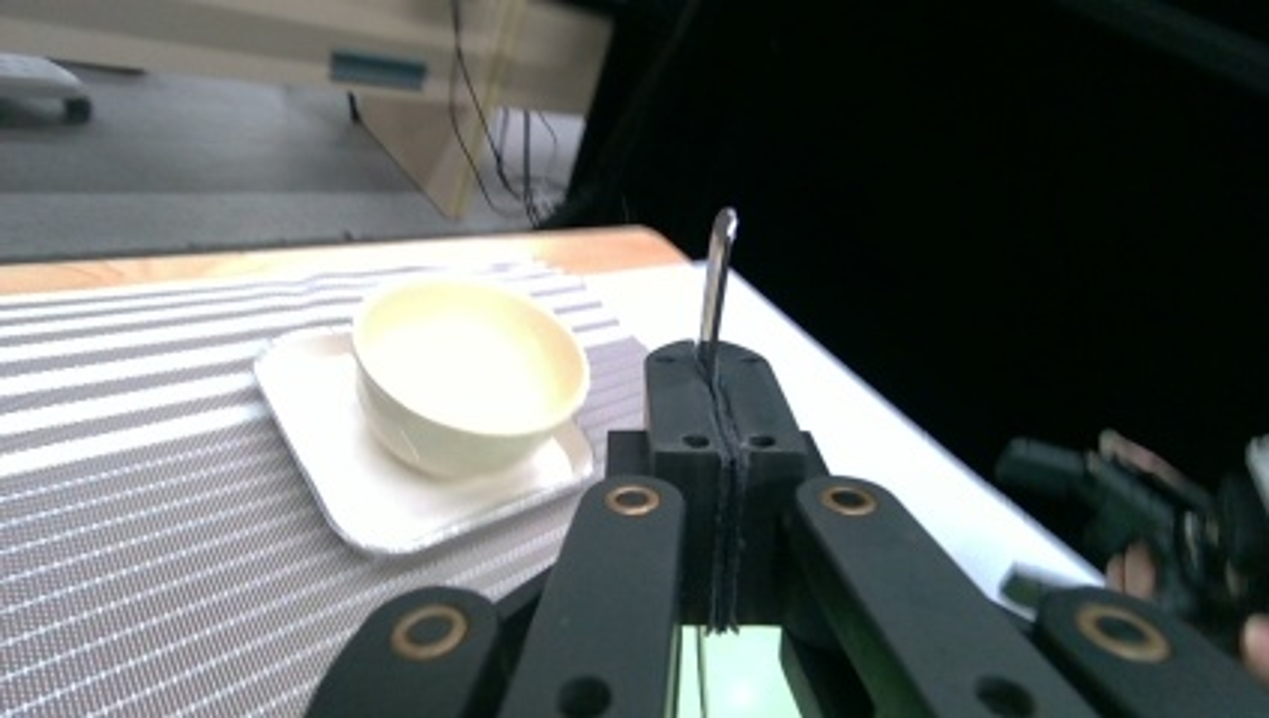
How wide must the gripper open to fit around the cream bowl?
Approximately 4.6 inches.

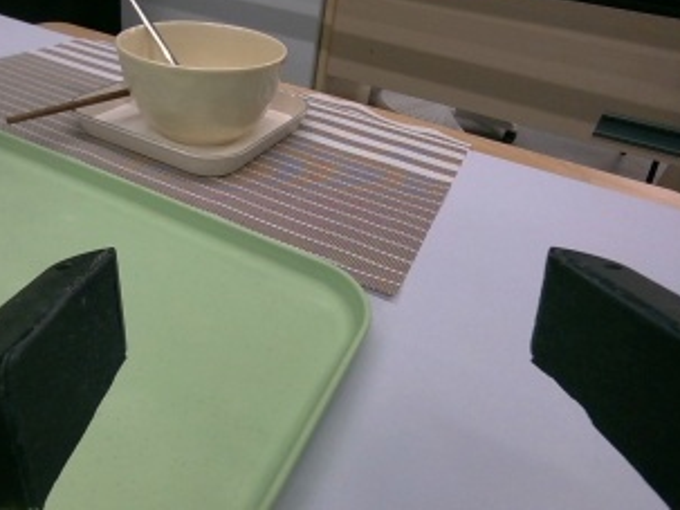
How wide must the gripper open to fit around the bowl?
Approximately 3.9 inches.

